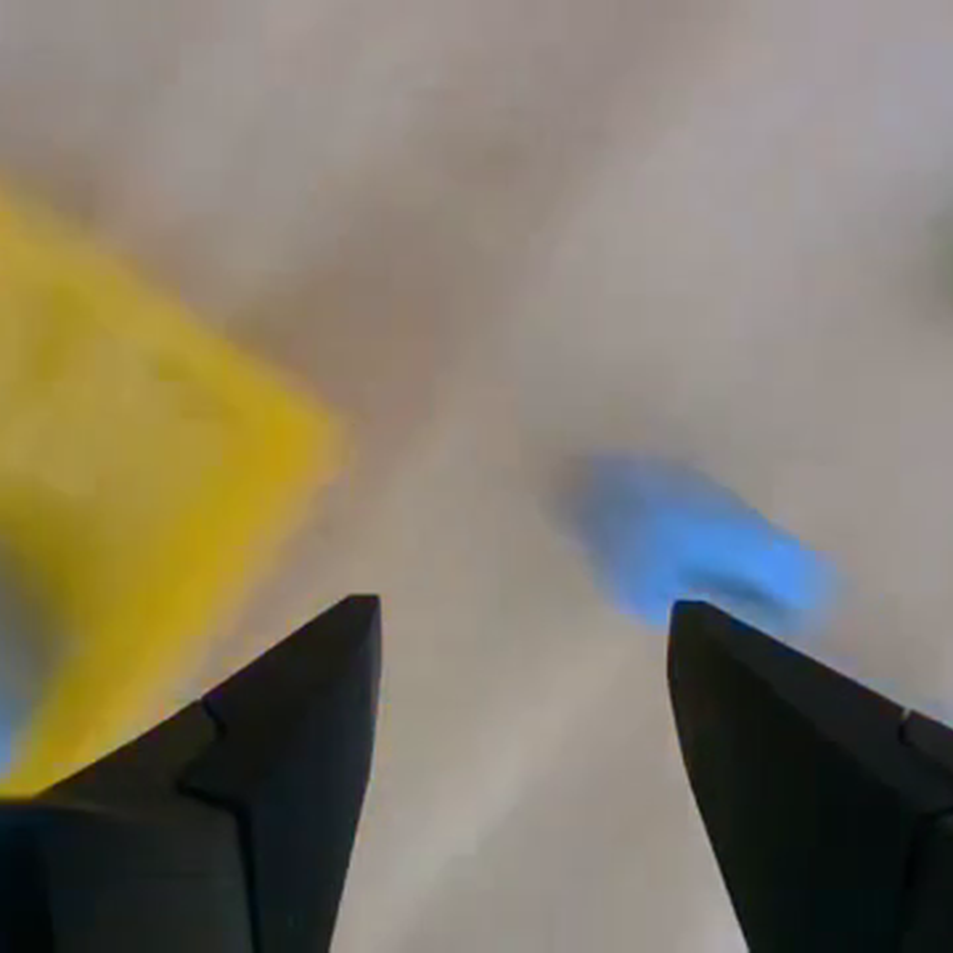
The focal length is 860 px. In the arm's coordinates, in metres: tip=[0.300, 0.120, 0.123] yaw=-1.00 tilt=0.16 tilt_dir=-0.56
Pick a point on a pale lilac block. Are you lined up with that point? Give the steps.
Pale lilac block: at (700, 546)
Where the gripper would land: (410, 423)
Offset right in the image ~ 0.062 m
Offset up in the image ~ -0.021 m
Image right, in the arm's axes = (cos(yaw), sin(yaw)) = (cos(-1.00), sin(-1.00)) = (0.540, -0.841)
Image up, in the arm's axes = (-sin(yaw), cos(yaw)) = (0.841, 0.540)
Move = offset right * image right + offset up * image up = 0.062 * (0.540, -0.841) + (-0.021) * (0.841, 0.540) = (0.016, -0.063) m
New position = tip + move = (0.300, 0.120) + (0.016, -0.063) = (0.316, 0.057) m
Length of the move = sqrt(0.016**2 + (-0.063)**2) = 0.065 m
Lined up (within 0.02 m)? 0.065 >= 0.02, so no
